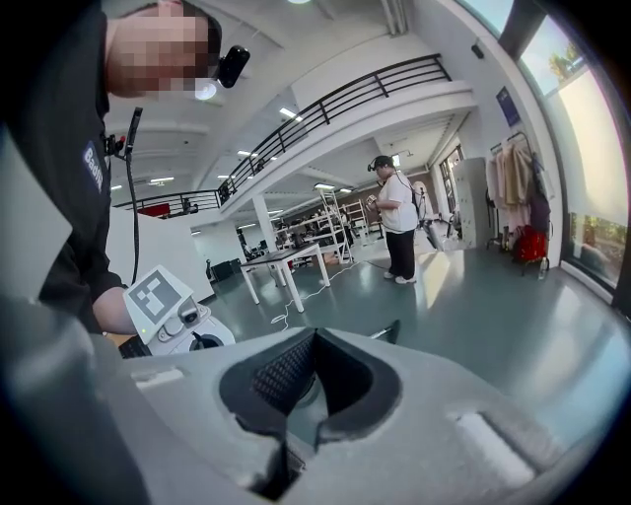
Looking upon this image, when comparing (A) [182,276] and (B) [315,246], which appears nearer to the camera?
(B) [315,246]

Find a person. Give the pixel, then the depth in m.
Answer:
(399, 218), 1.477 m

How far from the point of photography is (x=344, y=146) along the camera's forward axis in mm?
2403

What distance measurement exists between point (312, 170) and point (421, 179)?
4.749 m

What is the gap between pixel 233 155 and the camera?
18.034 ft

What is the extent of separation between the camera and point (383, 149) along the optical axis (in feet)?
10.403

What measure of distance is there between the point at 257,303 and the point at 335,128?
3380 millimetres

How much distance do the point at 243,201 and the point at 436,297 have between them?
4991mm

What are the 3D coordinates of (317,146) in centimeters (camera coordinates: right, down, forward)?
(-1.0, -208.4, 253.2)

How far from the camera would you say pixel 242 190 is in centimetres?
391.4

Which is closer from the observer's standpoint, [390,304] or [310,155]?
[390,304]

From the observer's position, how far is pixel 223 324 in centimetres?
191.8

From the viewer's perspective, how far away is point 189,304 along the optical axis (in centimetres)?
15.0

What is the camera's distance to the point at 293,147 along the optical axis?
2.702 m

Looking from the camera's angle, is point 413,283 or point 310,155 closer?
point 413,283

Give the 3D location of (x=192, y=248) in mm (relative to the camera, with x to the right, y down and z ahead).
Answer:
(-3219, -140, 3146)

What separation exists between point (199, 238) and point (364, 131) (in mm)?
6467

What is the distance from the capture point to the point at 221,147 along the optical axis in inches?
162.86
